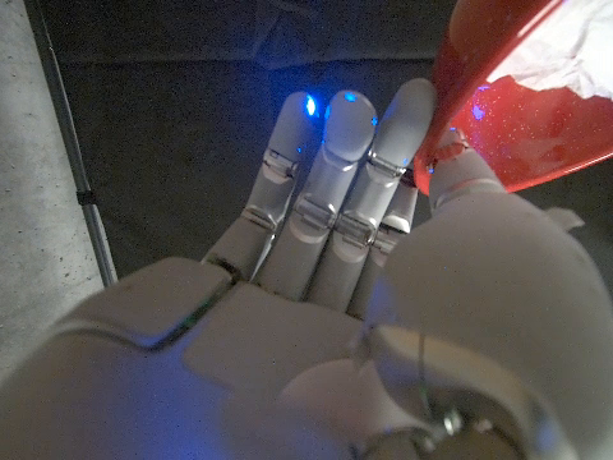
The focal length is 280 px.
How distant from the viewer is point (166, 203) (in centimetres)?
59.3

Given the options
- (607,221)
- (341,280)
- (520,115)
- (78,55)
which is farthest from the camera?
(78,55)

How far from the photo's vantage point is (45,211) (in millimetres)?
620

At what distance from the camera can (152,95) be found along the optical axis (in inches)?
21.17

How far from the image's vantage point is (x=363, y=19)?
1.400 feet

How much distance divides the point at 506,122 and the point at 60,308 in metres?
0.826

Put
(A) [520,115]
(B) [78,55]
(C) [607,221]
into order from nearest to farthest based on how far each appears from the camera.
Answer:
(A) [520,115], (C) [607,221], (B) [78,55]

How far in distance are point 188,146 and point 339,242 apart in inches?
20.30

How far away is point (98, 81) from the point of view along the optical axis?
0.552m

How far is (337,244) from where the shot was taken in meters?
0.105

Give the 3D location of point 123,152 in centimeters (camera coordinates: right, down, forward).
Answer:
(-33.6, -13.2, 58.4)

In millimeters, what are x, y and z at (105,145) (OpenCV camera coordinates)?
(-368, -144, 587)

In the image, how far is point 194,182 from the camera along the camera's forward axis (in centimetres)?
56.5

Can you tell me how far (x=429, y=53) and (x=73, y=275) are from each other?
0.807 meters

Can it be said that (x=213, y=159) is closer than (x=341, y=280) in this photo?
No

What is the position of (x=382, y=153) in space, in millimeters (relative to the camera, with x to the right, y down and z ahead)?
(26, -24, 95)

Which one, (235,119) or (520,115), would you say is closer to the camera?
(520,115)

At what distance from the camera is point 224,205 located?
56.3 cm

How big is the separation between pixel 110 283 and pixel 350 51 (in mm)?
660

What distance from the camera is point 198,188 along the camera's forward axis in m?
0.567

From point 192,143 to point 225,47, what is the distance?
0.522 ft

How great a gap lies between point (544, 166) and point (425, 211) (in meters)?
0.344

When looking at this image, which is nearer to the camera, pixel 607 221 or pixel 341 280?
pixel 341 280
